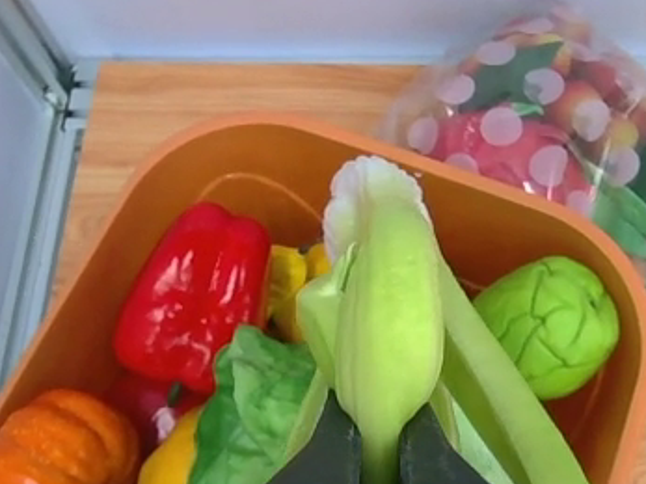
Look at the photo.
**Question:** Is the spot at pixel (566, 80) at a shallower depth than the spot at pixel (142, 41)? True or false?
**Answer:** true

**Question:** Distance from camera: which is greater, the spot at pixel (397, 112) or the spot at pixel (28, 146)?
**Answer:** The spot at pixel (28, 146) sits farther back.

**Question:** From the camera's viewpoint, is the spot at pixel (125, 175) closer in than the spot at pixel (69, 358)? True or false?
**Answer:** false

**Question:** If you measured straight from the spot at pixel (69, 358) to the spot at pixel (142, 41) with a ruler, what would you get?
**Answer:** 34.6 cm or so.

